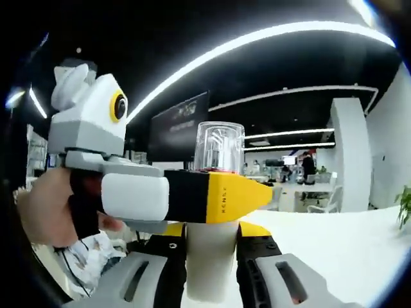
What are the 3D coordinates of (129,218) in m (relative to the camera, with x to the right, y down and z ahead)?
(-0.035, 0.024, 0.044)

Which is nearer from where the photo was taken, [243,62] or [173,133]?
[173,133]

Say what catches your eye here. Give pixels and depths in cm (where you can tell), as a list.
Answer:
- clear cap (219, 146)
- dark monitor (180, 125): 72.7 cm

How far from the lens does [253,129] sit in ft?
15.568

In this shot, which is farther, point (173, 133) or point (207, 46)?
point (207, 46)

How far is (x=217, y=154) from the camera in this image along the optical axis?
99 mm

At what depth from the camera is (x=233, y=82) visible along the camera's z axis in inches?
95.63

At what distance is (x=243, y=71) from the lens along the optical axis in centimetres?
209.2

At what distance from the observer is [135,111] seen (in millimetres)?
2877

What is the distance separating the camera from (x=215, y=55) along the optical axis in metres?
1.428

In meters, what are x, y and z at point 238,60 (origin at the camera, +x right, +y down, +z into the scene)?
(0.419, -1.694, 1.828)

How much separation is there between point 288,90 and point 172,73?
2256mm

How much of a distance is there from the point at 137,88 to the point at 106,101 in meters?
3.094

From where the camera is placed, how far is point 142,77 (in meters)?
1.988

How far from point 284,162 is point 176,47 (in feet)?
16.263

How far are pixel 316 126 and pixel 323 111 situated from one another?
3.735 feet

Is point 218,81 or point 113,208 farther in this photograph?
point 218,81

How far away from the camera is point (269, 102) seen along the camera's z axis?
3.050m
